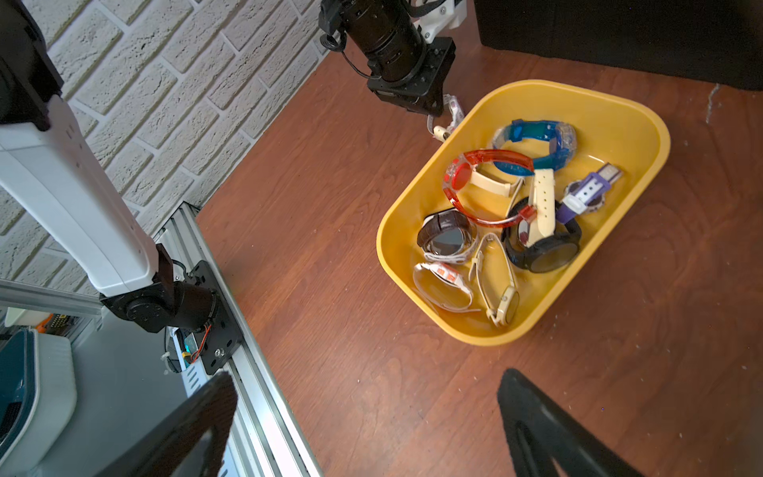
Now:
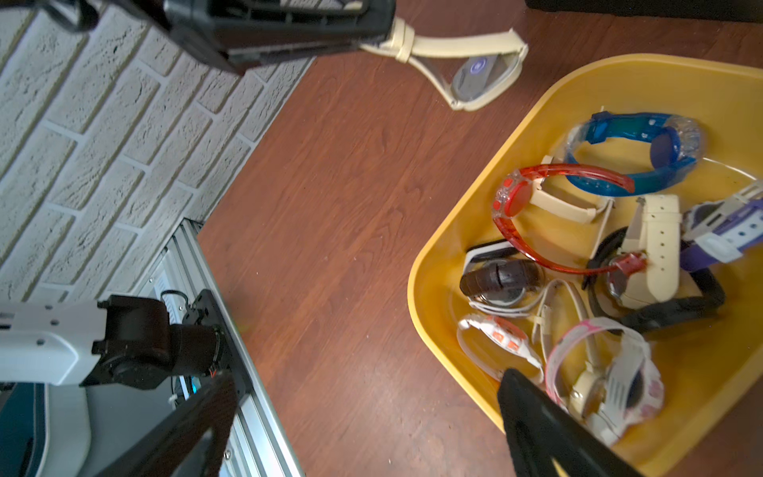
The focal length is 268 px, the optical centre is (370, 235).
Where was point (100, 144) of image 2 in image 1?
[118, 125]
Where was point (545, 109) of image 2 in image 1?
[480, 113]
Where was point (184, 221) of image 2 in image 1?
[183, 204]
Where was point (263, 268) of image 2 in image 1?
[258, 241]
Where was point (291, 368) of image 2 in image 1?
[279, 319]
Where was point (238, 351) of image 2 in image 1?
[231, 310]
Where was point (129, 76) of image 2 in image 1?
[152, 70]
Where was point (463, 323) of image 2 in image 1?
[417, 266]
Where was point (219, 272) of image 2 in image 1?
[216, 246]
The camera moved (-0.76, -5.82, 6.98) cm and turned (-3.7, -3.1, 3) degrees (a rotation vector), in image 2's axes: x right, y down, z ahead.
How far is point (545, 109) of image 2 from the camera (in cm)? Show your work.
Match in image 1: (480, 113)
Lens distortion: small, but non-square pixels can throw off triangulation
Estimated depth: about 21.4 cm
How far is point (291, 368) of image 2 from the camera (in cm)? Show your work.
Match in image 1: (279, 319)
Lens distortion: small, but non-square pixels can throw off triangulation
Estimated depth: about 32.8 cm
